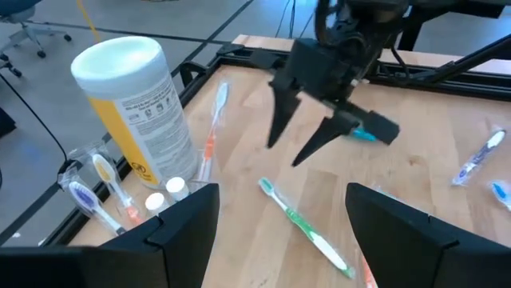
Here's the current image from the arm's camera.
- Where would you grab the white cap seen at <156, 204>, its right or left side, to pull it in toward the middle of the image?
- Right.
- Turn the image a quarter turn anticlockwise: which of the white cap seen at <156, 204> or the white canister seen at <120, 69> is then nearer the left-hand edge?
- The white canister.
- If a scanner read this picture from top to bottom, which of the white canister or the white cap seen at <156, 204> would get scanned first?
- The white canister.
